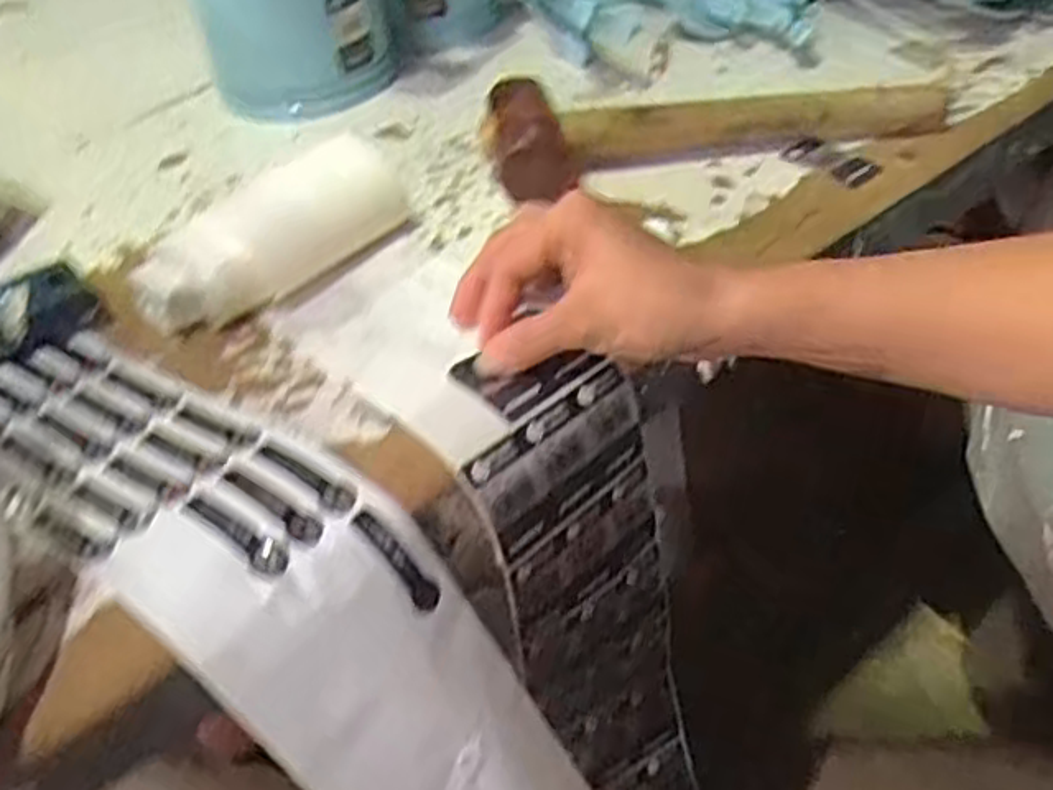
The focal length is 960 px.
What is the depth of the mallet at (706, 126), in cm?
59.8
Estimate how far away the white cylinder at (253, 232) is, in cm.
52.6
